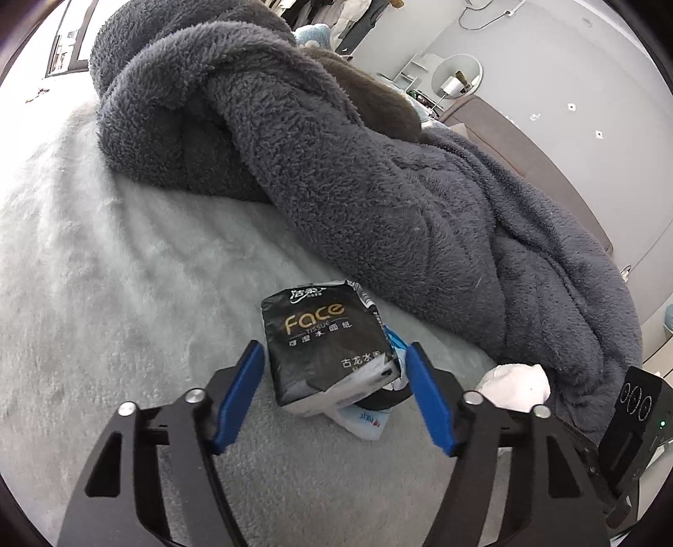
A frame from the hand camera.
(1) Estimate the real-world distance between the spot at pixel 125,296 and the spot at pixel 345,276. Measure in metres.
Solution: It comes to 0.161 meters.
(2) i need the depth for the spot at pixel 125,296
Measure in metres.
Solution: Looks like 0.094 meters.
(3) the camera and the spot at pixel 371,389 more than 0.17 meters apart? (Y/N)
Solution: N.
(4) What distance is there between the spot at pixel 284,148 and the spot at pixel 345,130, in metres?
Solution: Best guess: 0.043 meters.
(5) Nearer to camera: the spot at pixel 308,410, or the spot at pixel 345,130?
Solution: Should be the spot at pixel 308,410.
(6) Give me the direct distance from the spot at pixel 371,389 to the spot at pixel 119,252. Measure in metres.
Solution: ~0.145 meters
